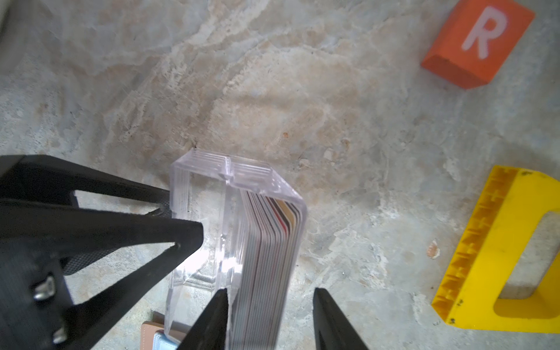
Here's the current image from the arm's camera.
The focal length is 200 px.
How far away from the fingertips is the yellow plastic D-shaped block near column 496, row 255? about 13.3 cm
